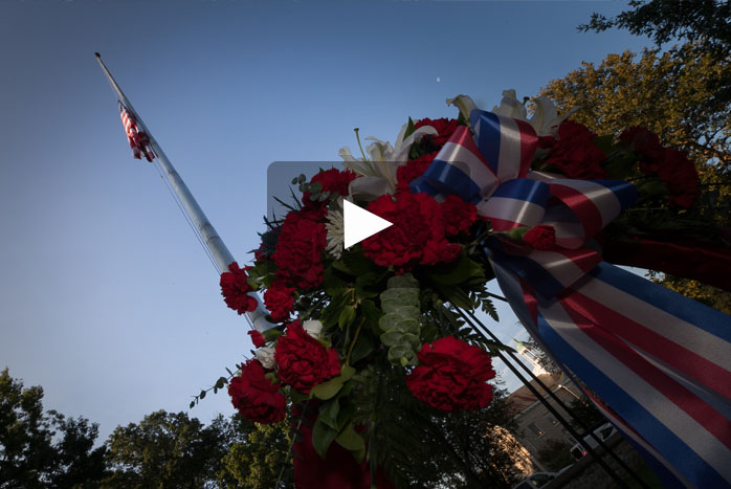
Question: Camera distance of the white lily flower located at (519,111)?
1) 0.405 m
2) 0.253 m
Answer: 1)

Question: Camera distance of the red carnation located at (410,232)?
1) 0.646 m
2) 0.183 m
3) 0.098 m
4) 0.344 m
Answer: 4)

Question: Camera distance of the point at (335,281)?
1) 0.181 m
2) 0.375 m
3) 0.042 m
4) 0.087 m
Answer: 2)

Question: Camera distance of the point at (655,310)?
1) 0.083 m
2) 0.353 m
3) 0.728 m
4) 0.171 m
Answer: 2)

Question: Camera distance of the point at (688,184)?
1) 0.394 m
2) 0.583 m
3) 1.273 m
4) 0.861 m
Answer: 1)

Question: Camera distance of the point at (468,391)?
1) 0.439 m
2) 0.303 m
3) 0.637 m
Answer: 2)

